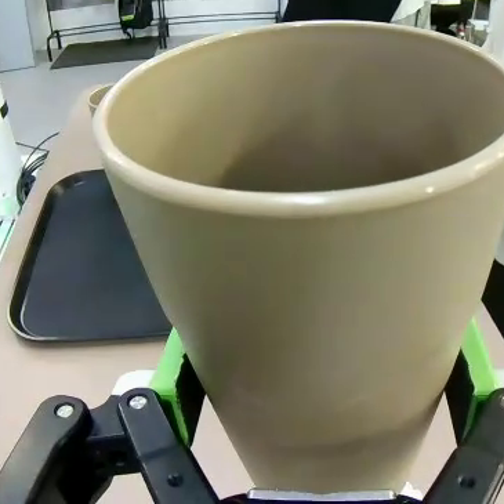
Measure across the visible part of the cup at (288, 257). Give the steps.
Actual span ≈ 6.0 cm
Edge pixels: (141, 257), (492, 257)
Apparent span = 492 − 141 = 351 px
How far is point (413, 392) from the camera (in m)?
0.095
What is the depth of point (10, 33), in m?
3.428
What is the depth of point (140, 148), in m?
0.097
